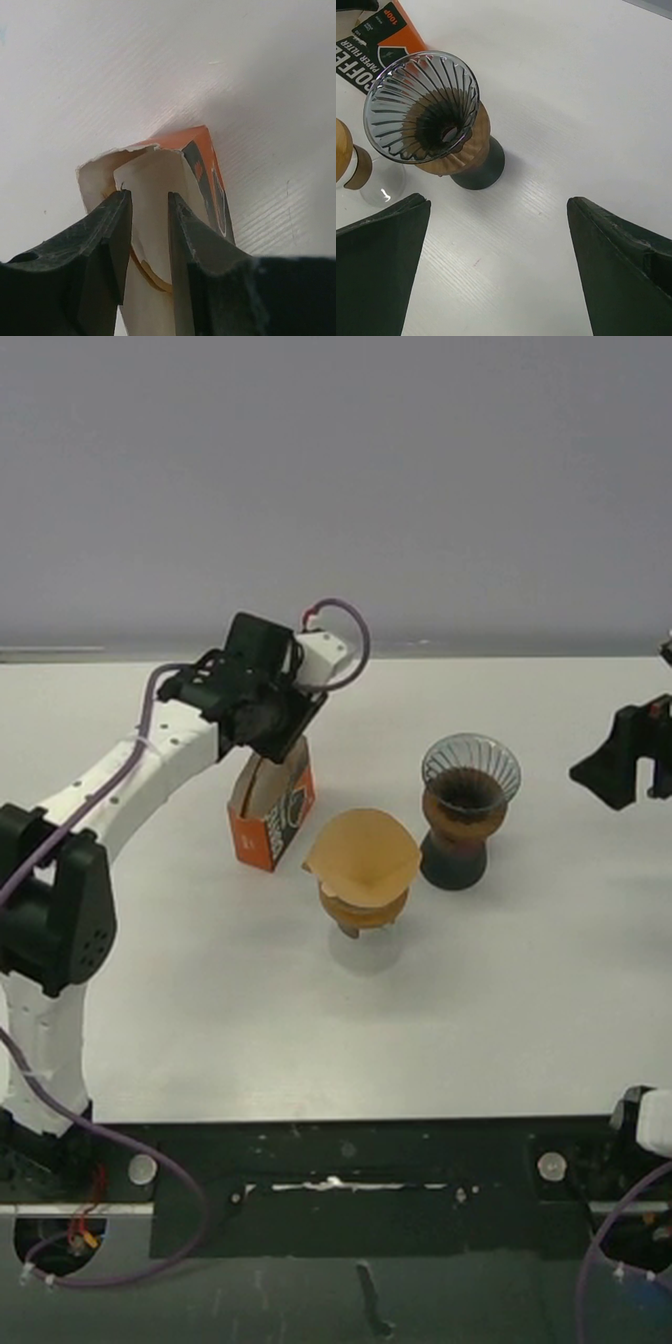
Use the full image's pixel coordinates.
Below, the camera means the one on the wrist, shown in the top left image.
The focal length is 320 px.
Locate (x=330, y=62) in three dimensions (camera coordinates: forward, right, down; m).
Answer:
(0.246, 0.125, -0.081)

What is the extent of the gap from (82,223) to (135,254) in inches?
3.42

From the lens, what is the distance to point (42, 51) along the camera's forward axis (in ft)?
0.913

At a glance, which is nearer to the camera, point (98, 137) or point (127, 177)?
point (127, 177)

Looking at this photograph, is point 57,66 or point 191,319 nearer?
point 191,319

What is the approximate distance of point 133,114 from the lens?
276 millimetres

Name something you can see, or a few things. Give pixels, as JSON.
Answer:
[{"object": "box", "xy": [210, 175]}, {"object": "pale coffee filter", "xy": [153, 174]}]

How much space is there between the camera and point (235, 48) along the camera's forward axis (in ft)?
0.834

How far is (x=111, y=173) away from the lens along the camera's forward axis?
0.524 ft

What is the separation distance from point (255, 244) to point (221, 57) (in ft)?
0.524

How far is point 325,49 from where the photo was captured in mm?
245

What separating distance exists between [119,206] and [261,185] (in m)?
0.180

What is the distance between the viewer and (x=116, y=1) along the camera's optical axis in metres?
0.261

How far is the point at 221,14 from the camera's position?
0.251 metres

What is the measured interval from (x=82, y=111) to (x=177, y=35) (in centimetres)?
10.5

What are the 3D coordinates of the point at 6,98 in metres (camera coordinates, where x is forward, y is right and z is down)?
(0.291, -0.151, -0.065)

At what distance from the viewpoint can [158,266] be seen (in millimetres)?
188

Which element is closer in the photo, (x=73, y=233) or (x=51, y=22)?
(x=73, y=233)
